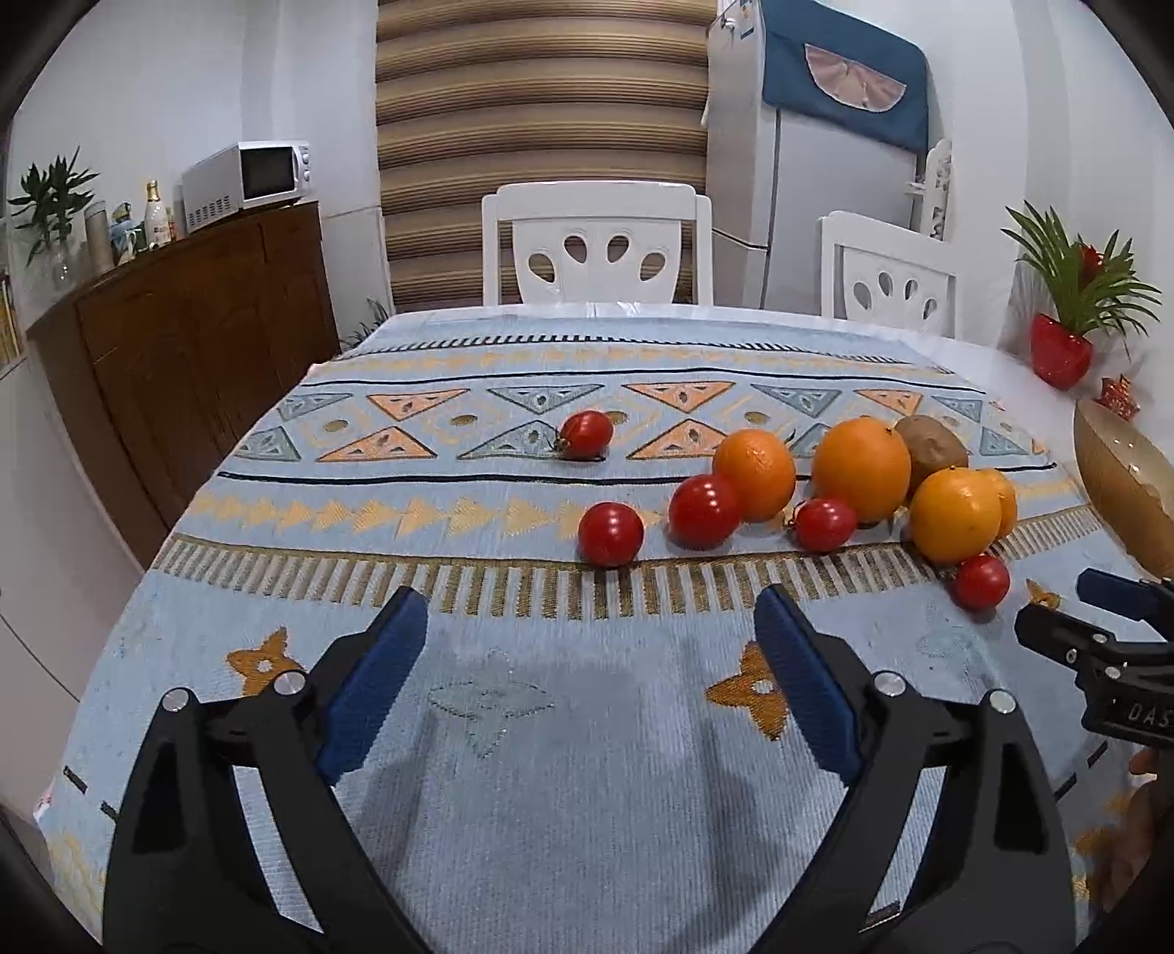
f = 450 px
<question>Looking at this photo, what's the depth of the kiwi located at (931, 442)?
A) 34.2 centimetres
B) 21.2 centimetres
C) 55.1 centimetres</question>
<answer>B)</answer>
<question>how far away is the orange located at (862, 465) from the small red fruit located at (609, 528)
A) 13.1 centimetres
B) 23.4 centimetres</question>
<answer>A)</answer>
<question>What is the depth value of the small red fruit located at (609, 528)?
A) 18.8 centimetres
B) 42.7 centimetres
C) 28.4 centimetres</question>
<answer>A)</answer>
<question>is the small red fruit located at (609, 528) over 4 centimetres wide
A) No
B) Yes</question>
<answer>A)</answer>
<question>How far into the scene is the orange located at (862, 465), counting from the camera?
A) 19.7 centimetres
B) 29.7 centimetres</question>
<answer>A)</answer>
